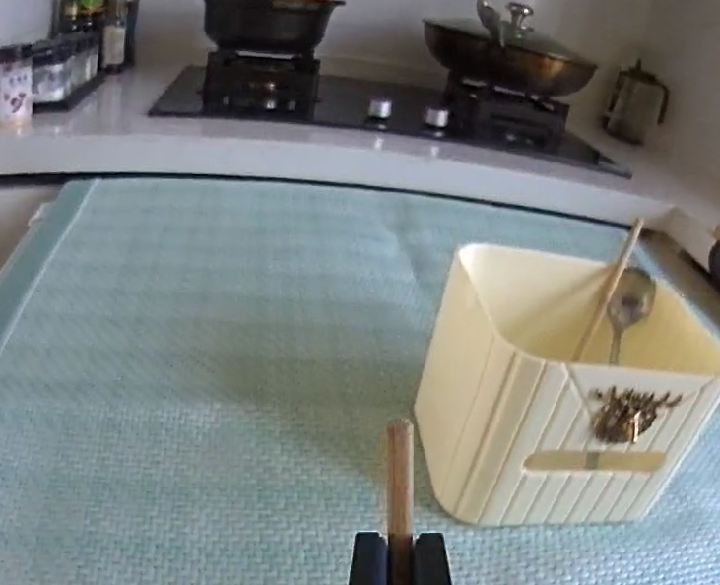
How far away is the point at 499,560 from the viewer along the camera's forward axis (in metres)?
0.32

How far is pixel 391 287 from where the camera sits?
58.2 centimetres

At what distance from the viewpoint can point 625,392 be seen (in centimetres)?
29.1

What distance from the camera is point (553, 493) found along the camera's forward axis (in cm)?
32.9

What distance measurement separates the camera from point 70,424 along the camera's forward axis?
1.182 ft

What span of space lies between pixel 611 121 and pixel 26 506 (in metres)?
1.35

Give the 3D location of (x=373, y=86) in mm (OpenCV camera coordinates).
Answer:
(23, -410, 1157)

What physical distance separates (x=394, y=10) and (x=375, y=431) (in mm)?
1071

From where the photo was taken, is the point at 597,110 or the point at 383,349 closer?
the point at 383,349

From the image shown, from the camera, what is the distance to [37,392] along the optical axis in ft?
1.25

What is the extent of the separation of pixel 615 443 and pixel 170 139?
24.32 inches

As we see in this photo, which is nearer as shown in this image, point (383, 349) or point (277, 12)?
point (383, 349)

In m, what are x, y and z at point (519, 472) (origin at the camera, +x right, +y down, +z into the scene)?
(0.088, 0.097, 0.316)

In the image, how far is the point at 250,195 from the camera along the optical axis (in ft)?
2.36

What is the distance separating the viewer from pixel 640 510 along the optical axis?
0.35 meters

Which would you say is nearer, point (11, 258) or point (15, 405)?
point (15, 405)

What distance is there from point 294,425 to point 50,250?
34.1 centimetres

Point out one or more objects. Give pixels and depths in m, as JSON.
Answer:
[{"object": "wooden chopstick", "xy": [399, 475], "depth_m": 0.138}, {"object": "cream utensil holder", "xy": [556, 435], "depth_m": 0.304}, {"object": "stove", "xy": [379, 110], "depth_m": 0.875}, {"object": "light blue mat", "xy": [163, 435], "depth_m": 0.366}]
